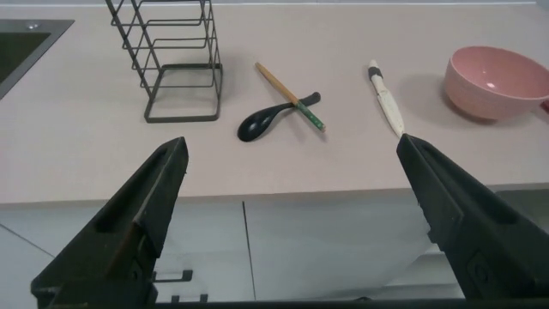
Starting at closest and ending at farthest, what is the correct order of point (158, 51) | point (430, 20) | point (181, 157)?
point (181, 157) < point (158, 51) < point (430, 20)

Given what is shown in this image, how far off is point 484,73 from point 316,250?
0.46 metres

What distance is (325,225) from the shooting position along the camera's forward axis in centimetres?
48.6

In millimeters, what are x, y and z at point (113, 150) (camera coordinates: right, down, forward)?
(-236, -11, 413)

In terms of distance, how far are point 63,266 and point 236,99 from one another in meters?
0.44

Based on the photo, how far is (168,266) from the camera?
0.61 meters

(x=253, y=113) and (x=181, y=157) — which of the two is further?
(x=253, y=113)

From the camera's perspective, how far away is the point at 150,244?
88 mm

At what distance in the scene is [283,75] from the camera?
547 millimetres

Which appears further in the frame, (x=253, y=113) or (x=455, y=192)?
(x=253, y=113)

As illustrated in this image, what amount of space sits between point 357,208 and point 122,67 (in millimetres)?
517

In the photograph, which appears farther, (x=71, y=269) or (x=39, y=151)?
(x=39, y=151)

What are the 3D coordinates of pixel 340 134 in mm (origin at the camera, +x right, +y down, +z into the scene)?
(103, -37, 440)

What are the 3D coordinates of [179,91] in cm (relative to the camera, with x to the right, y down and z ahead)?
(-16.8, -11.8, 49.9)

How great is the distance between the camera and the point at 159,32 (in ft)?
2.14

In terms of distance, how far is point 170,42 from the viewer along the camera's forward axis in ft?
2.04

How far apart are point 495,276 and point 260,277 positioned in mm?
715

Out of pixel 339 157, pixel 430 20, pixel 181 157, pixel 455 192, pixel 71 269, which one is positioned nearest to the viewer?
pixel 71 269

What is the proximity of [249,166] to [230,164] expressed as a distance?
0.089 ft

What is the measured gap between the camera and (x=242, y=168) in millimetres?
392

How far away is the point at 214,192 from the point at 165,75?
0.29 meters

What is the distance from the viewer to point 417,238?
22.68 inches

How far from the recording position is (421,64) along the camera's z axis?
587 millimetres
